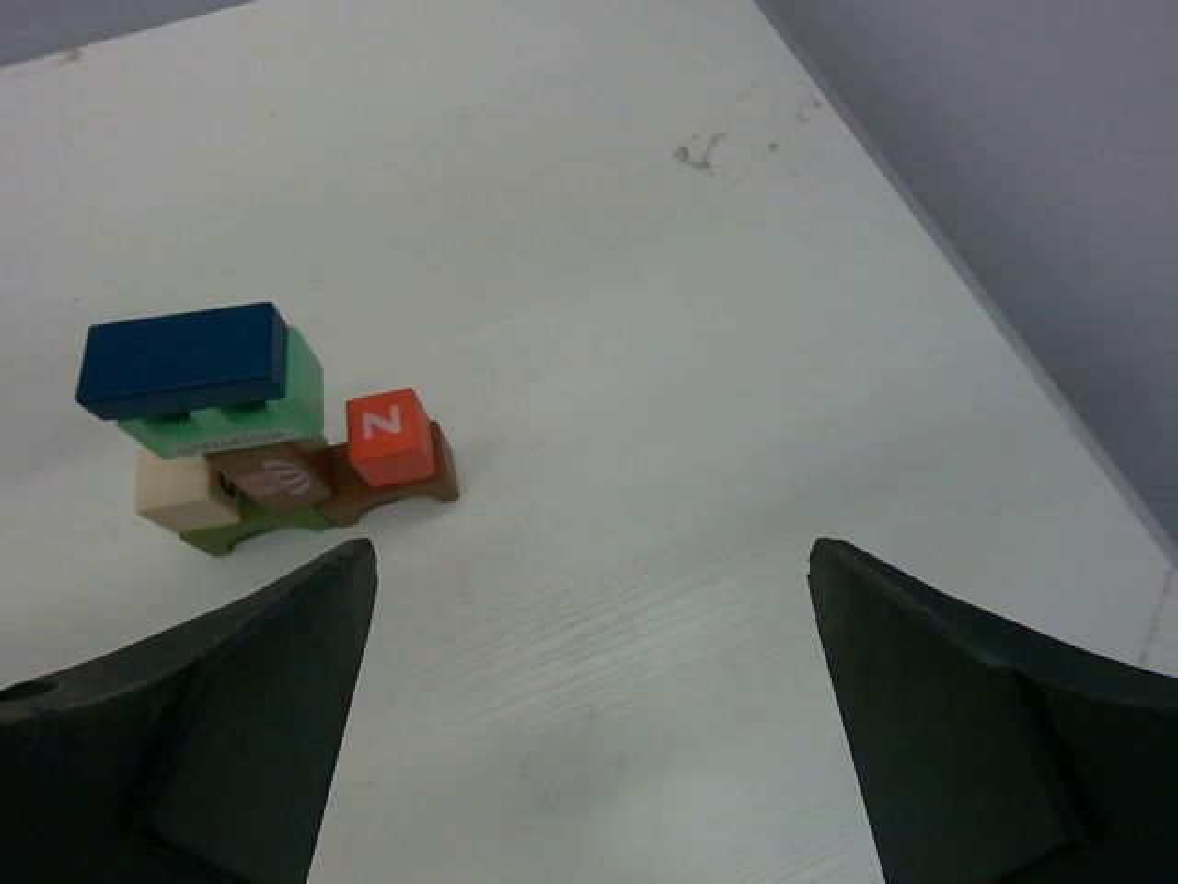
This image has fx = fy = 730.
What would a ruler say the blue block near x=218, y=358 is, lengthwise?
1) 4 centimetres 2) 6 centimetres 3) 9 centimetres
2
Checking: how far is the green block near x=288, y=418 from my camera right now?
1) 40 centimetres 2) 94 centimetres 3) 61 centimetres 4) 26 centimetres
4
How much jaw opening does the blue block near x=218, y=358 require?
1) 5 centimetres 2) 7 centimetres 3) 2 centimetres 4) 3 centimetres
4
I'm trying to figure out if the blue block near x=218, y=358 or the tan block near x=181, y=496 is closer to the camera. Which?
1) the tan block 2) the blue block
2
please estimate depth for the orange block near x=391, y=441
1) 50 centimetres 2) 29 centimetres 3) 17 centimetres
2
